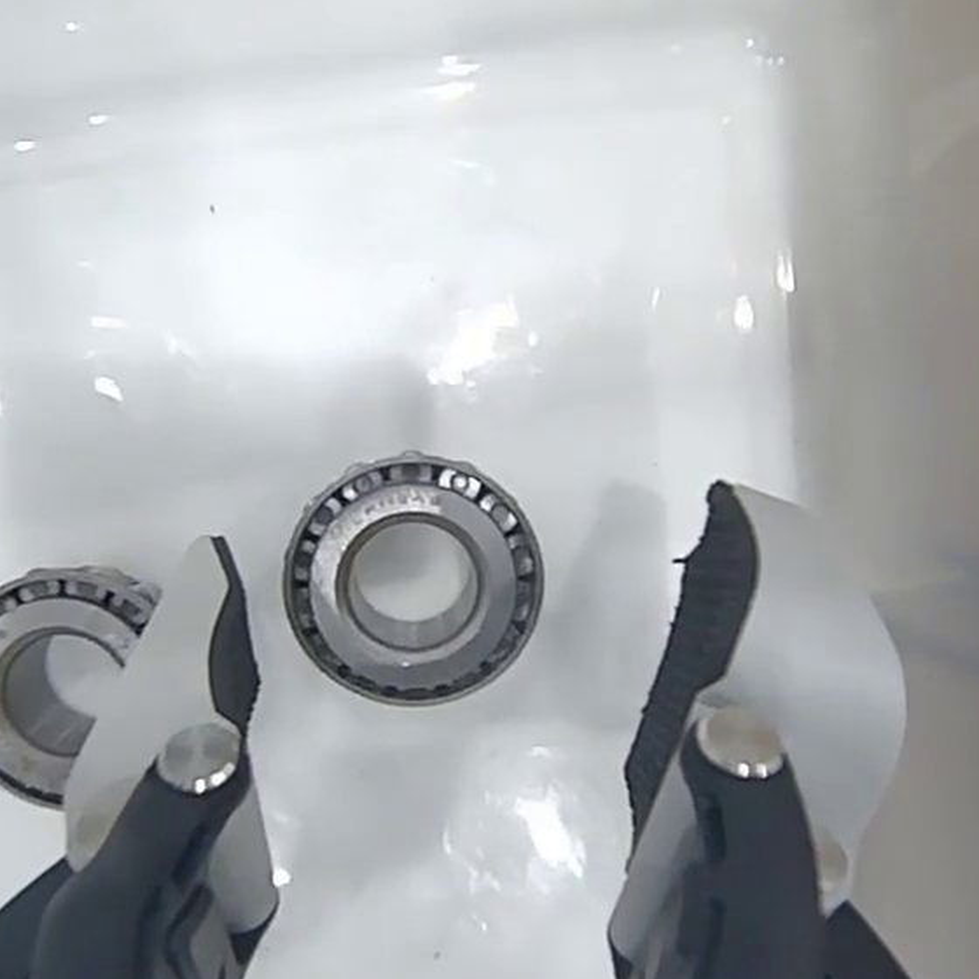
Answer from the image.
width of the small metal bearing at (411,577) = 4 cm
